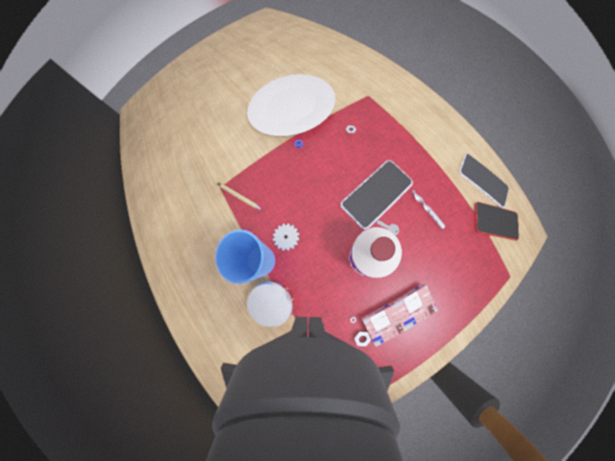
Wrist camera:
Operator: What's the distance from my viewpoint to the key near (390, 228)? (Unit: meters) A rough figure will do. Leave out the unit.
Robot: 0.39
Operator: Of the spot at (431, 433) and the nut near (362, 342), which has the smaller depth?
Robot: nut near (362, 342)
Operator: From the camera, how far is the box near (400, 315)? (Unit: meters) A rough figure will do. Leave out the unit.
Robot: 0.33
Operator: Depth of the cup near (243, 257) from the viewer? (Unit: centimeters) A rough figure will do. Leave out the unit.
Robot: 40
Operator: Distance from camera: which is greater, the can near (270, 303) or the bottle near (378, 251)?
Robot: can
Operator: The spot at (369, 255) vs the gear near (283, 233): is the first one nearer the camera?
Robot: Yes
